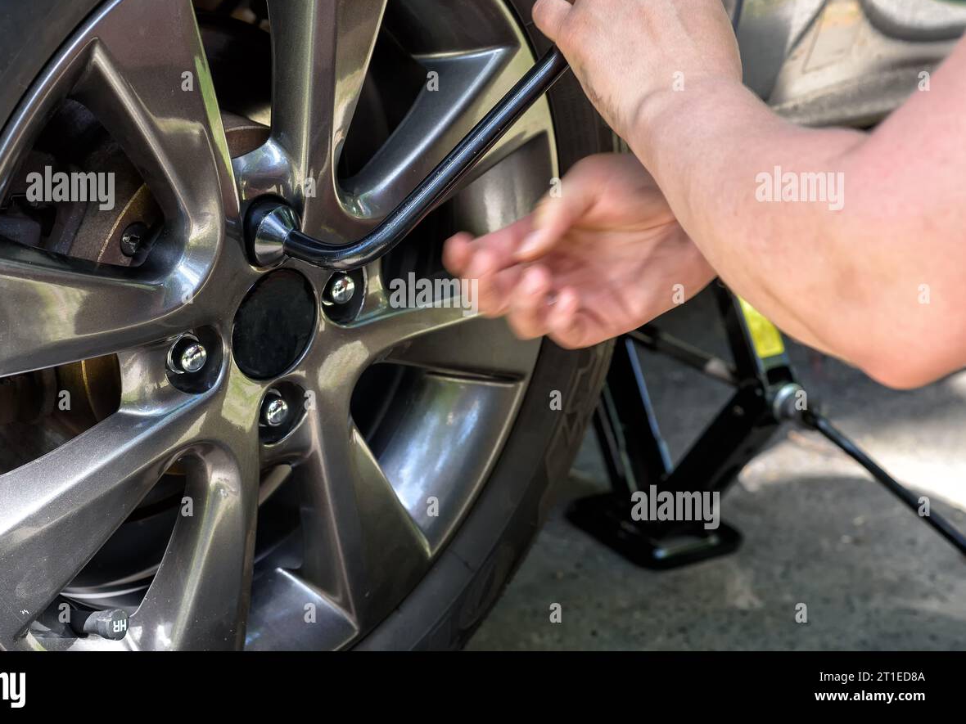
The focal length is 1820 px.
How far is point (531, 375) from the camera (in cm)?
126.1
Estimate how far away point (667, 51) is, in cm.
90.3
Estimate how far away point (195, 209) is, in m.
1.014
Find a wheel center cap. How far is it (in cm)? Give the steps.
Pixel: (273, 324)
Edges: (252, 377), (295, 272)
Apparent size = sqrt((295 - 252)**2 + (377 - 272)**2) = 113 px
Physical size ~ 6.7 cm
Distance from the camera = focal length * physical size / apparent size = 1820 * 6.7 / 113 = 107.9 cm
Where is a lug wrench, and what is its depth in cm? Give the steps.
Pixel: (415, 209)
Edges: (259, 266), (565, 68)
Apparent size = sqrt((565 - 259)**2 + (266 - 68)**2) = 364 px
Physical size ~ 19.9 cm
Distance from the camera = focal length * physical size / apparent size = 1820 * 19.9 / 364 = 99.5 cm
